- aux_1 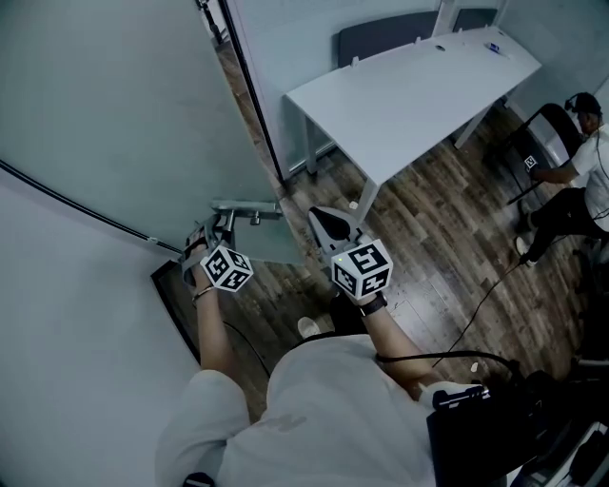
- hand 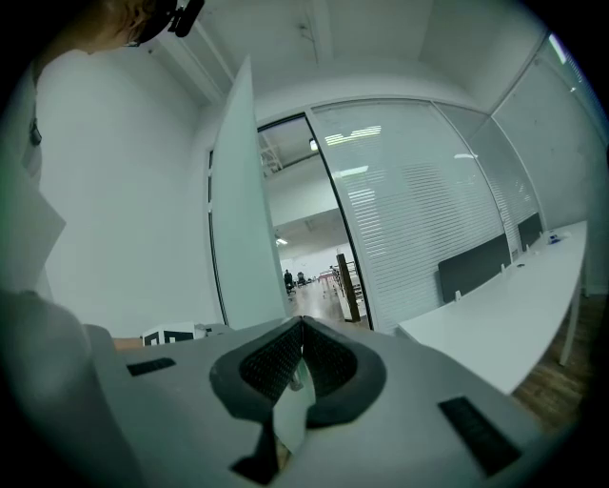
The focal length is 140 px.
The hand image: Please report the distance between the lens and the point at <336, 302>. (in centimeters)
349.8 cm

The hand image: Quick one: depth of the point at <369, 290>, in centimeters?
68.7 cm

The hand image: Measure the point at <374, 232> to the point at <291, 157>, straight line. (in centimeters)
280.7 cm

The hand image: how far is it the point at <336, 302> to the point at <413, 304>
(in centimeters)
307.4 cm

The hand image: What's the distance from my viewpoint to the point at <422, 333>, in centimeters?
47.5 cm

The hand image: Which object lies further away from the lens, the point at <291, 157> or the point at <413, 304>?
the point at <291, 157>

